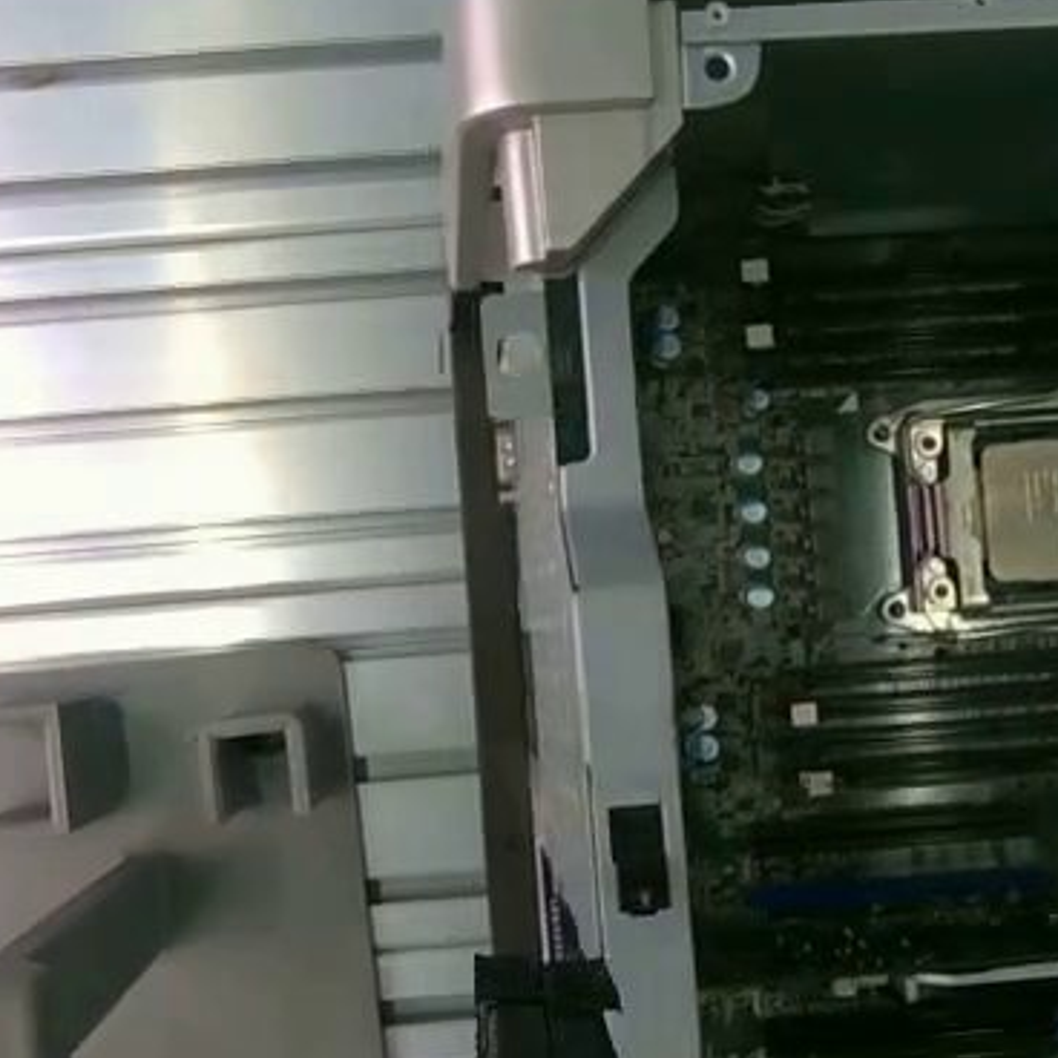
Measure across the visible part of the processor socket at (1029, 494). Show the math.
Real size ≈ 7.3 cm
Endpoints: (1021, 399), (1042, 628)
Size in the image = √((1042 − 1021)² + (628 − 399)²) = 230 px
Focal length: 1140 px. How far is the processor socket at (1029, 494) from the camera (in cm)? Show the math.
Distance = focal length × real size ÷ size in the image = 1140 × 7.3 ÷ 230 = 36.2 cm
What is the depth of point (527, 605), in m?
0.32
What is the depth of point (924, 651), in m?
0.36
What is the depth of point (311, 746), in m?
0.34
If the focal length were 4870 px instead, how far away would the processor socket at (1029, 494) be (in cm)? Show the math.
Distance = focal length × real size ÷ size in the image = 4870 × 7.3 ÷ 230 = 154.6 cm
